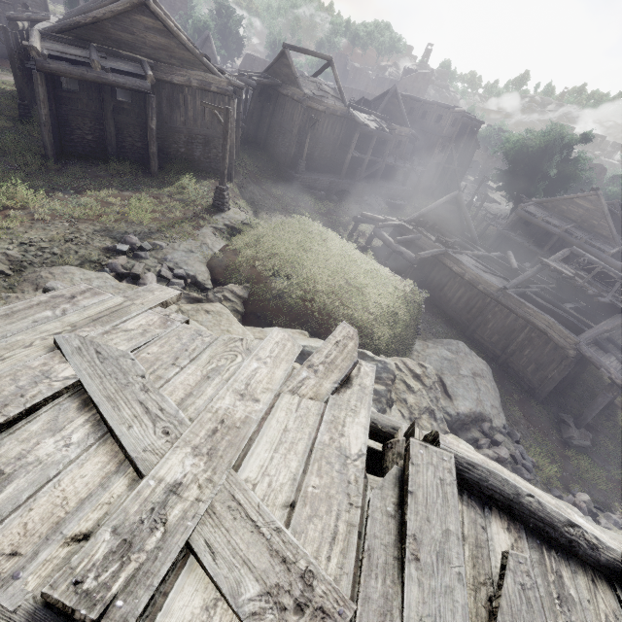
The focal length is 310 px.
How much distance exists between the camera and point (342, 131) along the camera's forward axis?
99.4ft

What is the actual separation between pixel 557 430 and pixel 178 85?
27.7 metres

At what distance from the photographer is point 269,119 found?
30578mm

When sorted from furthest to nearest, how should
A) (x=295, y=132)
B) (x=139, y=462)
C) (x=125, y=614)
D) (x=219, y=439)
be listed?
(x=295, y=132)
(x=219, y=439)
(x=139, y=462)
(x=125, y=614)

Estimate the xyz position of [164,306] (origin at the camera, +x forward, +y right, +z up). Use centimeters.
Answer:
(436, -205, 6)

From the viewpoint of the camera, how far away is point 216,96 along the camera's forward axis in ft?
62.5

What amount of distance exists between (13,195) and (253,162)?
1851 centimetres

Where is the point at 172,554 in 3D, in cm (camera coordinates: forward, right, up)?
(172, -77, -135)

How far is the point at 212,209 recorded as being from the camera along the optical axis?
1645 centimetres

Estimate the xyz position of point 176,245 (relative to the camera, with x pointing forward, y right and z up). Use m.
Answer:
(12.96, -5.61, 2.73)

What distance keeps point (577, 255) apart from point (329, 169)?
2254 centimetres

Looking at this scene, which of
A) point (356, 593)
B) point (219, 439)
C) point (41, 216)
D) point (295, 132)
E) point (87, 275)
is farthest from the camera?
point (295, 132)

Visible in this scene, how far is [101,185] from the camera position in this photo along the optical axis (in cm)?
1533

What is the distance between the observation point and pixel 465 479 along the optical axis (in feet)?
8.82

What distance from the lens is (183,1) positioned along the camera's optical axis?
169 feet

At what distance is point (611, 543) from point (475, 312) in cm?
1872

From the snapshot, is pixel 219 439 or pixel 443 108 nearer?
pixel 219 439

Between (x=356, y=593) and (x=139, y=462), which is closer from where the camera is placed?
(x=356, y=593)

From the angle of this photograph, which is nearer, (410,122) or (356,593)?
(356,593)

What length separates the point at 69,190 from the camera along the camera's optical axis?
14258mm

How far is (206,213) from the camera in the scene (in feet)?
53.0

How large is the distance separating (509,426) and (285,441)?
16043 millimetres

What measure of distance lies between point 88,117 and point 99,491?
71.6ft
